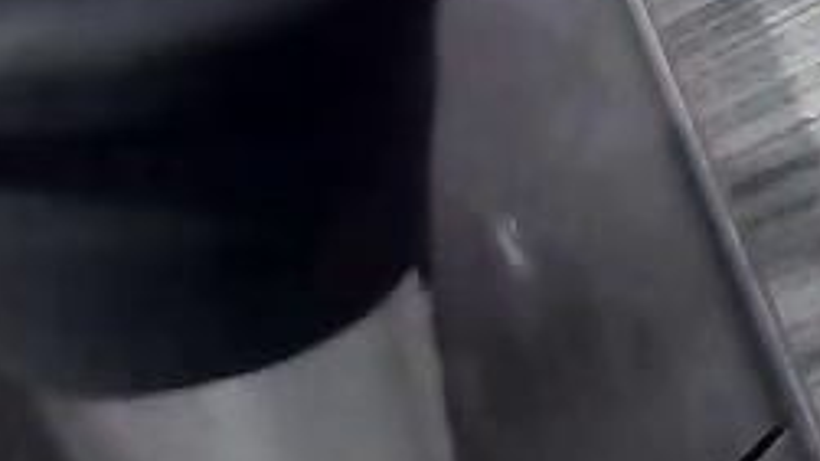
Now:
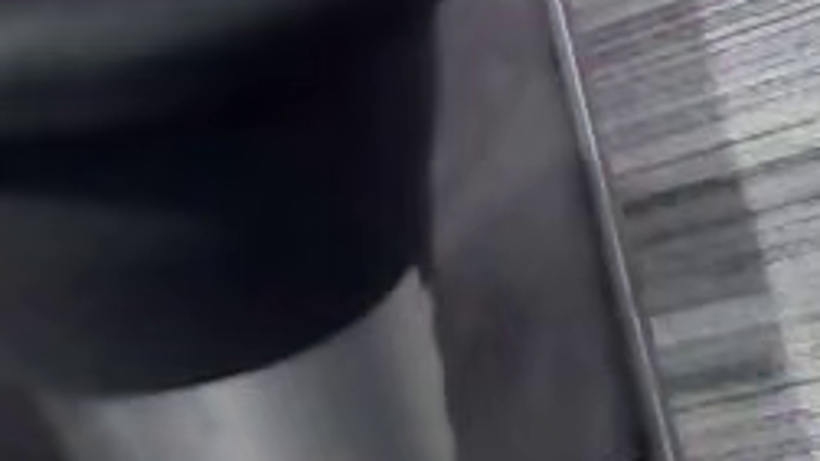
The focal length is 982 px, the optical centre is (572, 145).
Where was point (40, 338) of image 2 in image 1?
on the gripper
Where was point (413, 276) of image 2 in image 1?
on the gripper
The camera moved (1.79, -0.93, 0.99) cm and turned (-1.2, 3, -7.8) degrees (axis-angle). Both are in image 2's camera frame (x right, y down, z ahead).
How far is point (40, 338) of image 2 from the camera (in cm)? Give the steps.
Same point in image 1: it moves with the camera, so can't triangulate
Estimated depth ≈ 6.0 cm
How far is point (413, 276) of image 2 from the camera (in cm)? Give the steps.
Same point in image 1: it moves with the camera, so can't triangulate
Estimated depth ≈ 7.6 cm
